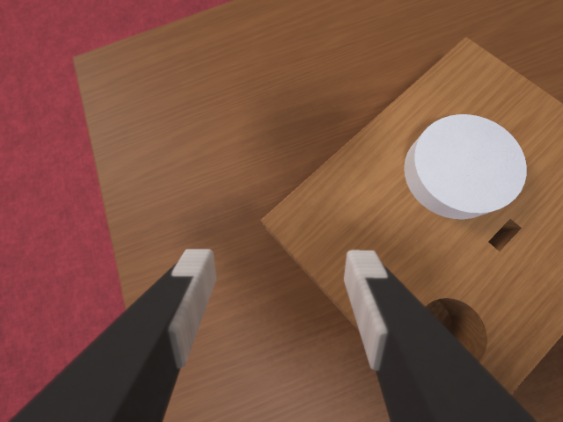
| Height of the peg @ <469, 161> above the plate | 0.5 in |
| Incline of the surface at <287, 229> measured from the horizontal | 0 deg |
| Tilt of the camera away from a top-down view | 14 deg |
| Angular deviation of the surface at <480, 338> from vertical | 0 deg |
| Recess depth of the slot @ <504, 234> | 0.4 in |
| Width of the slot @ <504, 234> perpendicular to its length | 0.2 in |
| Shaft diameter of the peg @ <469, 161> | 1.8 in |
